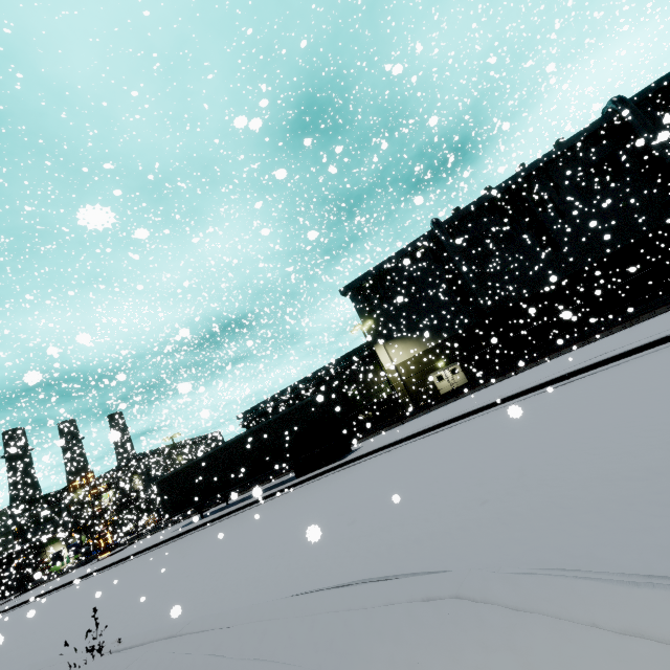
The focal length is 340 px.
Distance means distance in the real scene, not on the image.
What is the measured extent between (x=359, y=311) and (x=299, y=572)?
112ft

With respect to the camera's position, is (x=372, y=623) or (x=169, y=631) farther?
(x=169, y=631)

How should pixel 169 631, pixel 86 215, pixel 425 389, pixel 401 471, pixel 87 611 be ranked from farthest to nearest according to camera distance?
pixel 425 389 → pixel 87 611 → pixel 401 471 → pixel 169 631 → pixel 86 215

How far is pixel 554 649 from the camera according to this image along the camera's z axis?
5.85 feet

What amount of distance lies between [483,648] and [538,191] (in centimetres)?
3832

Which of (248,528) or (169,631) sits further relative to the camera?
(248,528)

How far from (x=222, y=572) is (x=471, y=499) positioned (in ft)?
20.4

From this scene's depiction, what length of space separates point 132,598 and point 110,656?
6.22 m

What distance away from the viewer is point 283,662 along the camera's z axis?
2785 millimetres

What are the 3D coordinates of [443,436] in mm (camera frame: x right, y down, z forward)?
(3813, 3555, 11789)

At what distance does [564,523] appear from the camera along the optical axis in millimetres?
3330

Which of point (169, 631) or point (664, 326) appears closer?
point (169, 631)

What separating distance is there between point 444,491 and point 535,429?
106 inches

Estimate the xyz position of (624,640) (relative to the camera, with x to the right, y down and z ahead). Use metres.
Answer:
(1.44, 1.51, 1.66)

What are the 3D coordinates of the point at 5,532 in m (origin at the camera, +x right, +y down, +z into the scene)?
(-64.13, 38.44, 65.25)

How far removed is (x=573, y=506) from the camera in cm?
356

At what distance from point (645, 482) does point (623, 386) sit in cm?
493

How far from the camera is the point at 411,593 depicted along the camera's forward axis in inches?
112

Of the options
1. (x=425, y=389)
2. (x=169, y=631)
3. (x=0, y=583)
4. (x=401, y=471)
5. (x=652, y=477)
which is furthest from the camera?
(x=0, y=583)

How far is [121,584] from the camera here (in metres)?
12.9

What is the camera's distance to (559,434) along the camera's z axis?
6.08 m

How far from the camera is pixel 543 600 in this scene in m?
2.10

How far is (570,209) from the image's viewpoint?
30625mm
